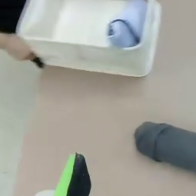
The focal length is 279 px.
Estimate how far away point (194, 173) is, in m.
0.56
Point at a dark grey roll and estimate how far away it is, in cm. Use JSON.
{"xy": [185, 152], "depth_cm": 51.5}
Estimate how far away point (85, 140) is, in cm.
61.4
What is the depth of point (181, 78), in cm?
64.3
